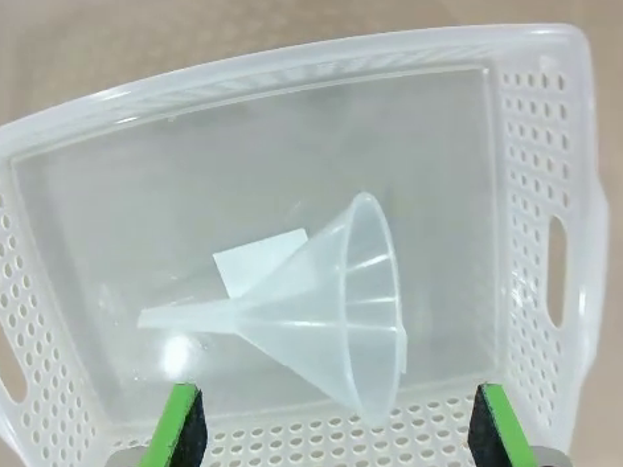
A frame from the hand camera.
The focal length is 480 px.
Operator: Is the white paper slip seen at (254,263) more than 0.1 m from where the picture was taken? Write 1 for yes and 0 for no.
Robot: 1
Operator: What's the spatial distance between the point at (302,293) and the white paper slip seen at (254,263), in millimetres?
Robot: 29
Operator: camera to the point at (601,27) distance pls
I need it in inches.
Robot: 8.4
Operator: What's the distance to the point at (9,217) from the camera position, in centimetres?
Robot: 23.2
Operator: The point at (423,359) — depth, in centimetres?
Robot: 27.3
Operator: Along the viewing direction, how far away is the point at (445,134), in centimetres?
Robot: 23.3
